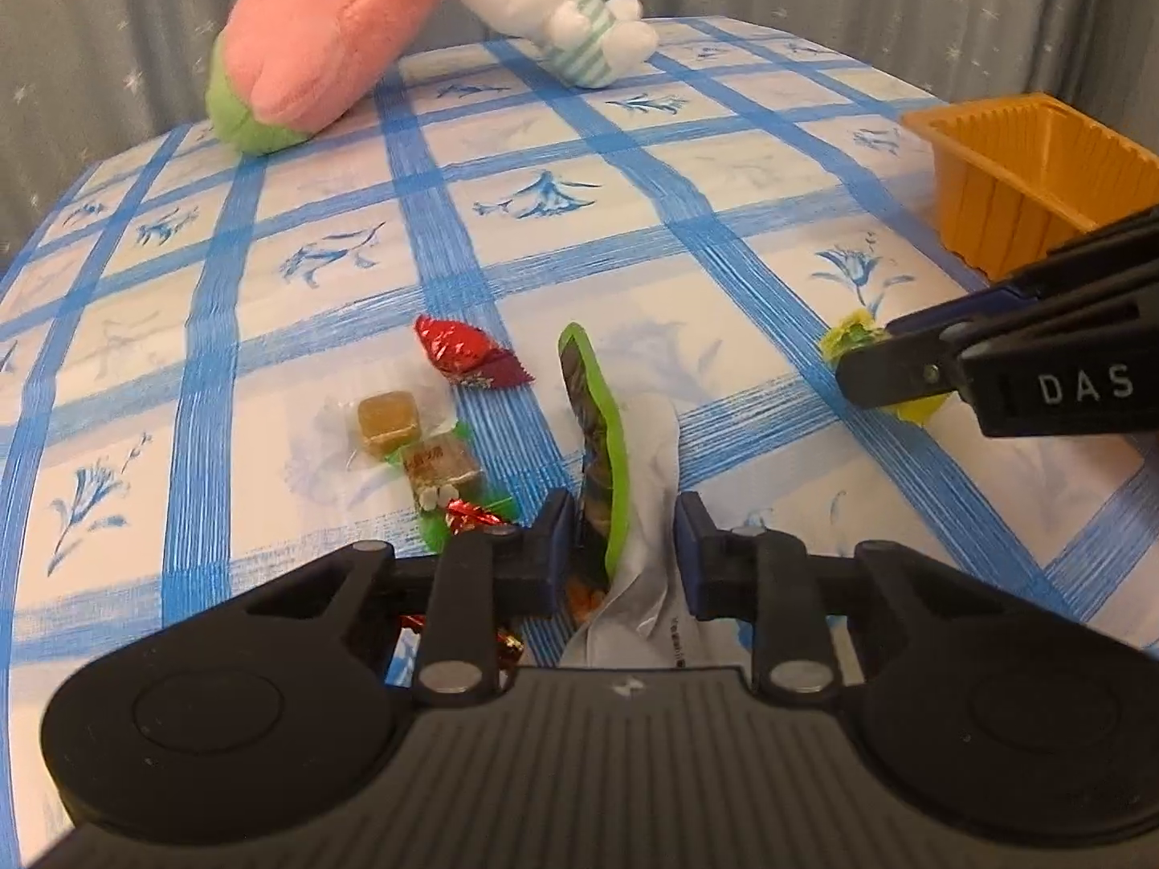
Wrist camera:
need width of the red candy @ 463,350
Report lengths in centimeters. Probably around 2.0 cm.
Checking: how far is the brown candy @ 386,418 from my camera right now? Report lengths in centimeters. The brown candy @ 386,418 sits about 18.4 cm away.
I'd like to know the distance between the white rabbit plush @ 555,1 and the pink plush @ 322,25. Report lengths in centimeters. Looks like 15.9 cm.
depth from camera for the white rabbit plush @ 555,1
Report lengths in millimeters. I'd estimate 360 mm.
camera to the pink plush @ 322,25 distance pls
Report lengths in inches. Somewhere near 12.2 in.
